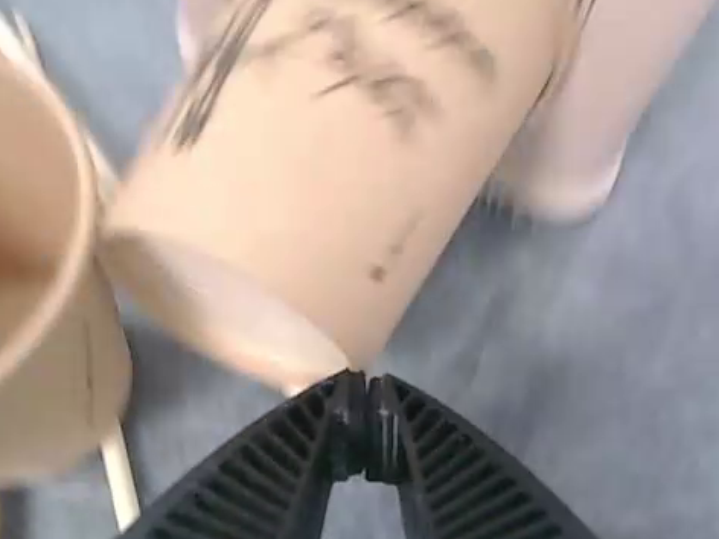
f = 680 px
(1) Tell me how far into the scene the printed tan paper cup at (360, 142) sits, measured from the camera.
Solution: ~4.9 inches
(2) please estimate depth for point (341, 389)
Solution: ~4.9 inches
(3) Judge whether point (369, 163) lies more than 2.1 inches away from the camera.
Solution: Yes
